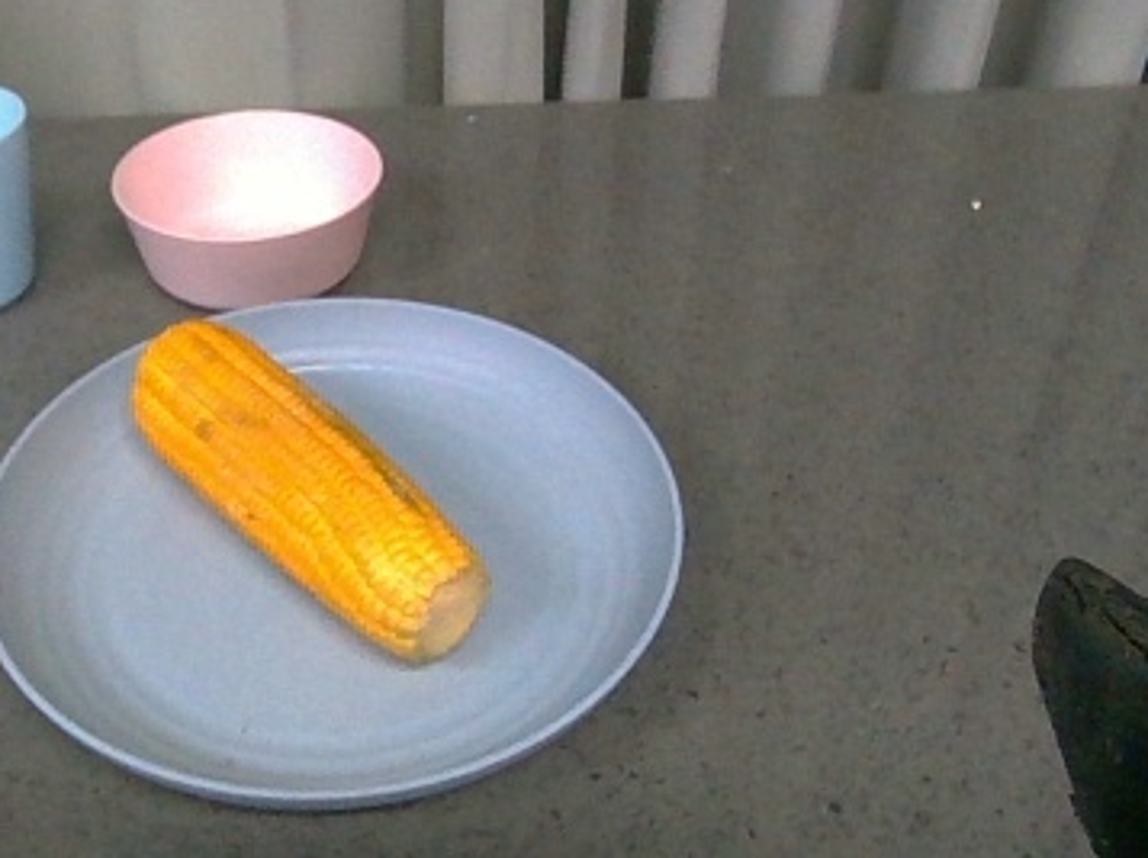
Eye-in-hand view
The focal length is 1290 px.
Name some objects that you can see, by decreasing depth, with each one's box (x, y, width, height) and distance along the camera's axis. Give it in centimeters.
pink bowl: [113, 109, 270, 199], 62.3 cm
yellow corn cob: [132, 321, 357, 341], 40.3 cm

